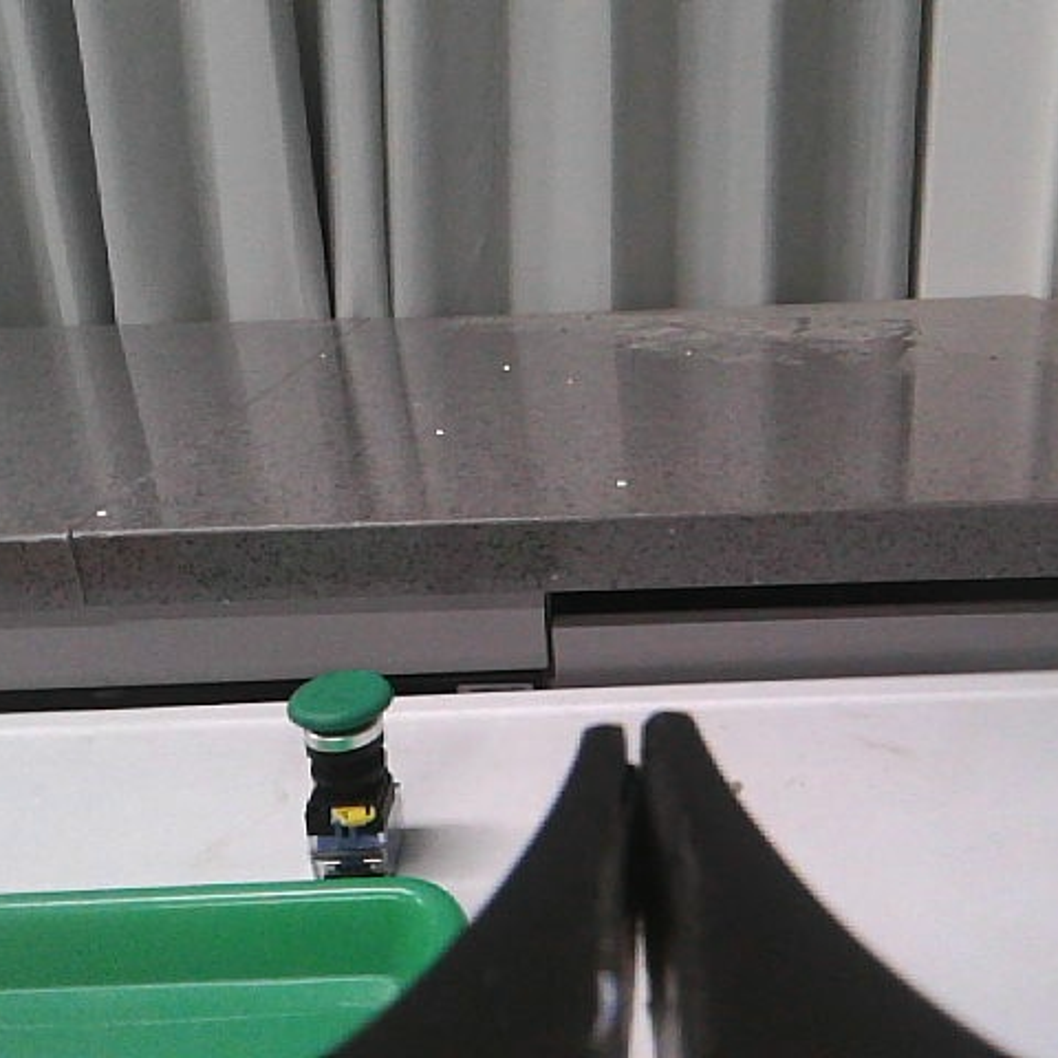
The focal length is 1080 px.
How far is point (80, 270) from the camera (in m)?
1.108
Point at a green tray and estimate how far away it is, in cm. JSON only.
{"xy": [278, 968], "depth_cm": 38.0}
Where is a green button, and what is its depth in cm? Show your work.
Position in the image: (338, 704)
Edge pixels: (289, 703), (389, 703)
Apparent size = 389 − 289 = 100 px
True size ≈ 3.8 cm
Distance from the camera = focal length × true size / apparent size = 1080 × 3.8 / 100 = 41.0 cm
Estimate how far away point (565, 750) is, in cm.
51.3
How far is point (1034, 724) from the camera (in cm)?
52.2
